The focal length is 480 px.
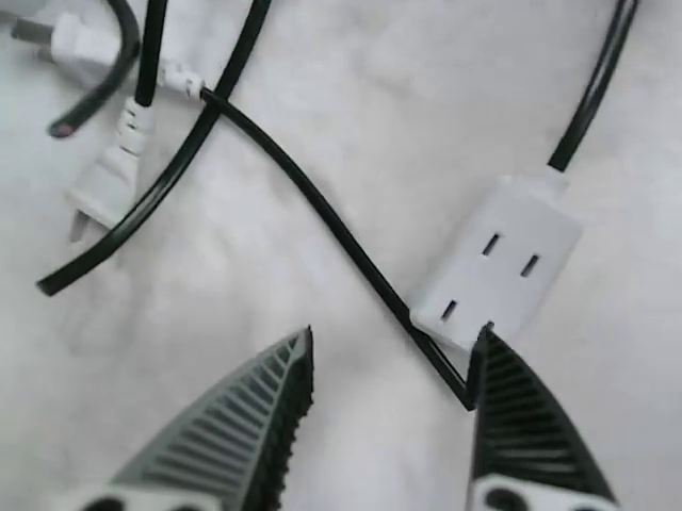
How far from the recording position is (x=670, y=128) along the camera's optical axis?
0.459 feet

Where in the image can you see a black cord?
(319,212)

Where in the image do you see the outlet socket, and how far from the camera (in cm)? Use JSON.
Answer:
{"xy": [497, 262], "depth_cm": 15.2}

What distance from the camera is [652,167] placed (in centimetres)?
14.2

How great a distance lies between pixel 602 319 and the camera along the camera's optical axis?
0.151 m

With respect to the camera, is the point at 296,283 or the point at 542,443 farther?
the point at 296,283

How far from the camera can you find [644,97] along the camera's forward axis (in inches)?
5.49

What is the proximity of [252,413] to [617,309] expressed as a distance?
0.118 metres

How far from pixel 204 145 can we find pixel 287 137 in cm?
2.8

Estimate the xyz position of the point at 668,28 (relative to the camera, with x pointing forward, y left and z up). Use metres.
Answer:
(0.136, -0.093, 0.065)

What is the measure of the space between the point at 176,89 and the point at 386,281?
90 millimetres

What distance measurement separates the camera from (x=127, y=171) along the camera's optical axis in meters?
0.163

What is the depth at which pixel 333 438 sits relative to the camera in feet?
0.558

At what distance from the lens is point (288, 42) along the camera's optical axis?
15.0 centimetres

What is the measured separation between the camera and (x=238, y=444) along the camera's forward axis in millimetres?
89

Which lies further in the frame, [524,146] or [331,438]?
[331,438]

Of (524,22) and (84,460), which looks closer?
(524,22)

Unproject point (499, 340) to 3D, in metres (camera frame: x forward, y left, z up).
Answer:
(0.120, -0.039, -0.021)

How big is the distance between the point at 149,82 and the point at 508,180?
113mm
